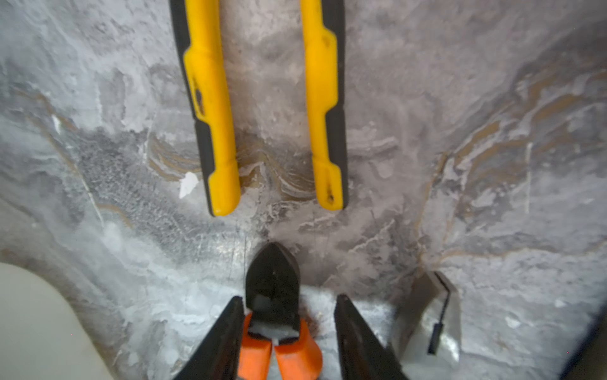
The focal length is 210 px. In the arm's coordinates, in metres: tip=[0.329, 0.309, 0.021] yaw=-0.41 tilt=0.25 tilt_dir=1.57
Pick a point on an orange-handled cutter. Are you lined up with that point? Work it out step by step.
Orange-handled cutter: at (272, 279)
Where the gripper would land: (293, 309)
Offset right in the image ≈ -0.009 m
Offset up in the image ≈ 0.016 m
Image right, in the arm's axes = (cos(yaw), sin(yaw)) = (cos(-0.41), sin(-0.41)) = (0.917, -0.399)
Image up, in the arm's axes = (-sin(yaw), cos(yaw)) = (0.399, 0.917)
Move = offset right * image right + offset up * image up = -0.009 * (0.917, -0.399) + 0.016 * (0.399, 0.917) = (-0.002, 0.018) m
Target = tip + move = (0.329, 0.309) + (-0.002, 0.018) = (0.327, 0.327) m
Distance to move = sqrt((-0.002)^2 + 0.018^2) = 0.018 m
Lined up (within 0.02 m)? 0.018 < 0.02, so yes
